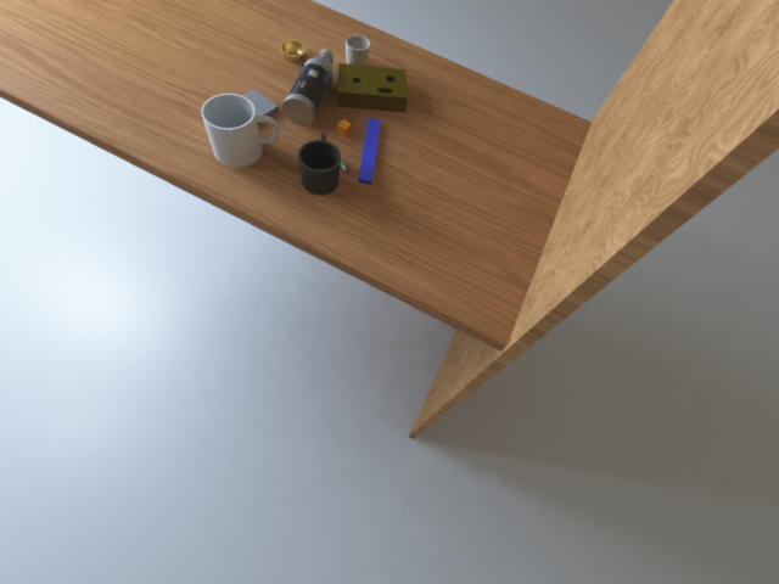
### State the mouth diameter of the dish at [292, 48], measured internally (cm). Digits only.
4.6

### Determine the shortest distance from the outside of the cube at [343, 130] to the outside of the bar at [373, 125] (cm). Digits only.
2.9

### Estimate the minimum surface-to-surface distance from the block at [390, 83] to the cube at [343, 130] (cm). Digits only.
5.7

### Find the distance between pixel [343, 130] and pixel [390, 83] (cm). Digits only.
15.3

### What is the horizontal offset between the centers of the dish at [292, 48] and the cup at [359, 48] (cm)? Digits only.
13.4

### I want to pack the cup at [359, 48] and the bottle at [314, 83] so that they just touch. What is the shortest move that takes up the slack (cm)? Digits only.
3.1

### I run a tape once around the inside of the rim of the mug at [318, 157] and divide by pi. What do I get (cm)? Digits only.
6.3

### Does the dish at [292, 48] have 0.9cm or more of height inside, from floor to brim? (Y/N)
Y

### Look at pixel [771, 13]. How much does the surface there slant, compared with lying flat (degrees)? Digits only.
90

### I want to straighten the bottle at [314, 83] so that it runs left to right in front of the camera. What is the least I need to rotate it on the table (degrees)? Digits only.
76

